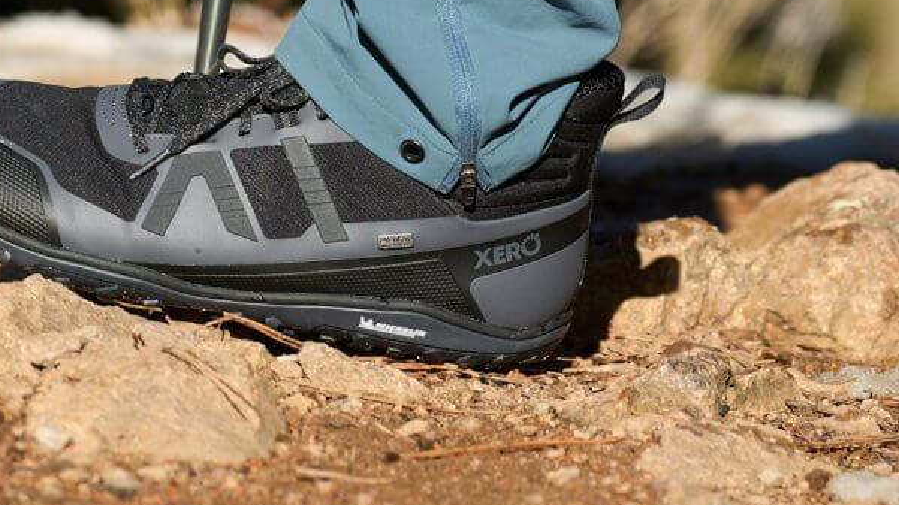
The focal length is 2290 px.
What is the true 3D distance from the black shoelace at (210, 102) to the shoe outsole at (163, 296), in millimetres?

84 millimetres.

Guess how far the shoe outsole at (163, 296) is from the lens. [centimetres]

96.4 centimetres.

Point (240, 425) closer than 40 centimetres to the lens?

Nope.

